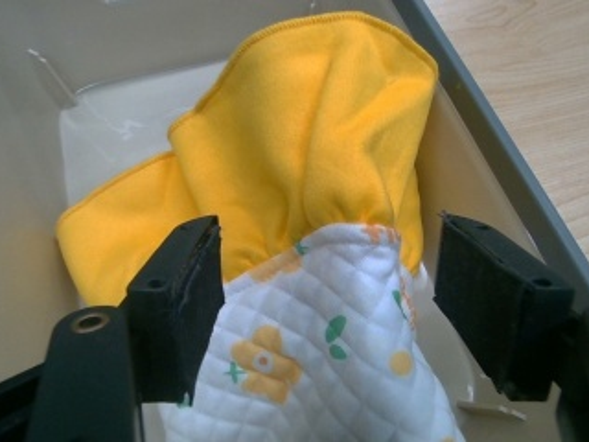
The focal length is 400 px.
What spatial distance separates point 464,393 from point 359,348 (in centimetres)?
10.1

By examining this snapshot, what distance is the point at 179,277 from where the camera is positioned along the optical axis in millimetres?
75

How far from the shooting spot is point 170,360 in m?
0.072

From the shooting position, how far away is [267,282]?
6.07 inches

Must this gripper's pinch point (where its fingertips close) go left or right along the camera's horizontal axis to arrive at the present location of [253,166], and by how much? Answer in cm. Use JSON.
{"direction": "left", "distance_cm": 2.4}

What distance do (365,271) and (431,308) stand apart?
3.97 inches

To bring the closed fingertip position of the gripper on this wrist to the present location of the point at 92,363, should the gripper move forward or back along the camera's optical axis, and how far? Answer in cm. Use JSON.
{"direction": "back", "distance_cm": 5.7}

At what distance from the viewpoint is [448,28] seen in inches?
11.28

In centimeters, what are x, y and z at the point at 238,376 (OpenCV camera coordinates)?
(-2.2, 6.0, 15.3)

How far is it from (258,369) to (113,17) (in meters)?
0.197

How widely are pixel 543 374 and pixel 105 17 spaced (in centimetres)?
24.4

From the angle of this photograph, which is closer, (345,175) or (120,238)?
(345,175)

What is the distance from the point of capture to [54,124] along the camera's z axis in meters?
0.228

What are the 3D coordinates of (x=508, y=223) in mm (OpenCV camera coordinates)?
(77, 1, 145)

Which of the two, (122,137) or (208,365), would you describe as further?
(122,137)

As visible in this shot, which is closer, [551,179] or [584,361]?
[584,361]

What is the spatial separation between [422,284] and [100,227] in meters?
0.159

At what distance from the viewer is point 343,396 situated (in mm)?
123

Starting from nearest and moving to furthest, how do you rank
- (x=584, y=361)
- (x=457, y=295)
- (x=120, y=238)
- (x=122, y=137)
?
(x=584, y=361)
(x=457, y=295)
(x=120, y=238)
(x=122, y=137)

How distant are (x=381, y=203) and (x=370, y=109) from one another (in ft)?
0.111

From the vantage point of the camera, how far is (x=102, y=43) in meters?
0.223

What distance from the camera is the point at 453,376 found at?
0.628 feet

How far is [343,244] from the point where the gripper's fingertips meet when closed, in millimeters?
13

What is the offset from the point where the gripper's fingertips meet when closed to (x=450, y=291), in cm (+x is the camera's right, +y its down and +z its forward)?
(2.9, 0.9, -1.9)

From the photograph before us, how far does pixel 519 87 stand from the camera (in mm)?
268

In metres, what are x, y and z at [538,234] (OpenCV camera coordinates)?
(0.082, 0.005, 0.134)

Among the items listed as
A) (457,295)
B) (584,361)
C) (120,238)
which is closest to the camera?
(584,361)
